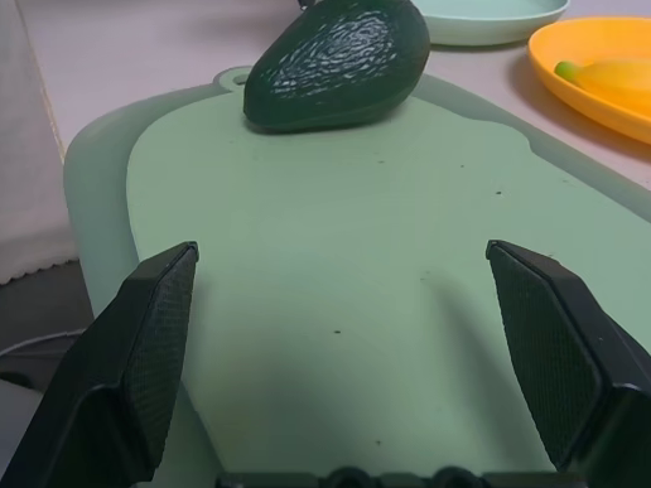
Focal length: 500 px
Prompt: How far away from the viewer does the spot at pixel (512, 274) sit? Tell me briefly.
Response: Approximately 11.5 cm.

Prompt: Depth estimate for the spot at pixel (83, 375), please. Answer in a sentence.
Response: It's about 7.7 cm away.

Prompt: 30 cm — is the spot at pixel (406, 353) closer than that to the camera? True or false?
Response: true

